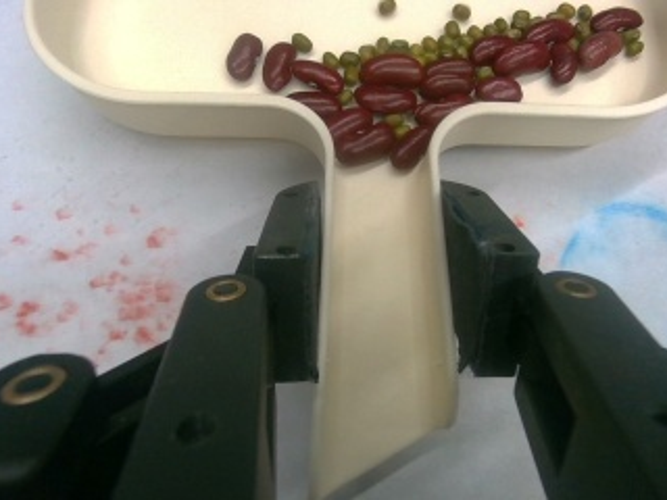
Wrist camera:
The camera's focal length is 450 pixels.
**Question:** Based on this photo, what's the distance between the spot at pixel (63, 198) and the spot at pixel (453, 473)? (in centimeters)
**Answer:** 12.5 cm

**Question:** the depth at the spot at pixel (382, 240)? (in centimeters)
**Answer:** 10.5 cm

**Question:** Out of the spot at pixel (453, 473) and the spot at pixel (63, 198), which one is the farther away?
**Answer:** The spot at pixel (63, 198)

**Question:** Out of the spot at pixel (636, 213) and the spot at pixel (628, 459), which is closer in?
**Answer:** The spot at pixel (628, 459)

